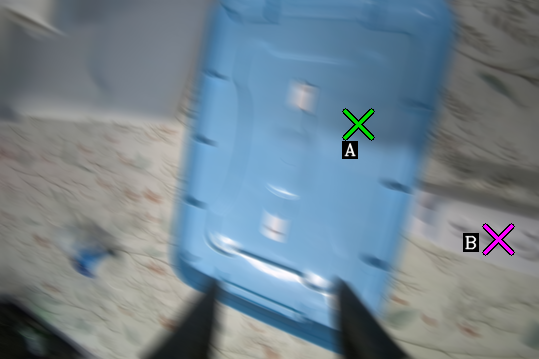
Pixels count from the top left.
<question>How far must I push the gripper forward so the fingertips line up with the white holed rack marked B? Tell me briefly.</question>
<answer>Approximately 4.6 cm.</answer>
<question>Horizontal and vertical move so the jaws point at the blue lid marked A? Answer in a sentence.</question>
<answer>Move 8.5 cm to the right and 3.8 cm up to align with the blue lid marked A.</answer>
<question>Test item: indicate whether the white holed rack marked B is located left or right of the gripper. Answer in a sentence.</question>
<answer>That's right.</answer>
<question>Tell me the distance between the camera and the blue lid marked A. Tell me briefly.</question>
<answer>About 20.5 cm.</answer>
